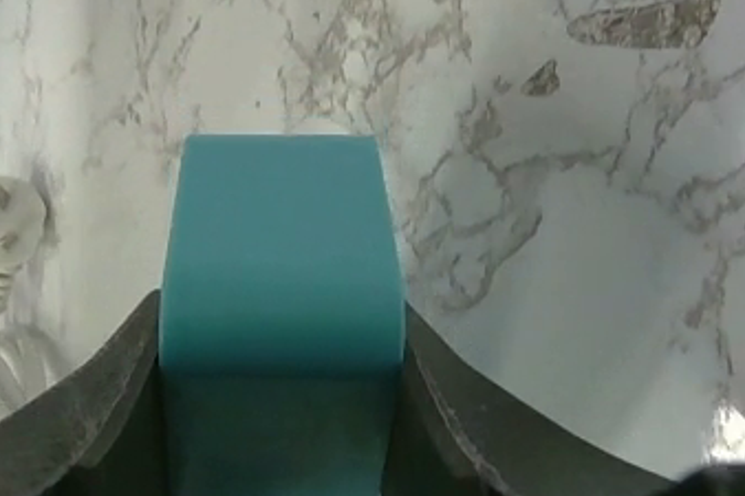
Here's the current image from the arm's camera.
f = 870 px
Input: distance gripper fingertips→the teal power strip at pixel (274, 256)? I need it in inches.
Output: roughly 1.4 in
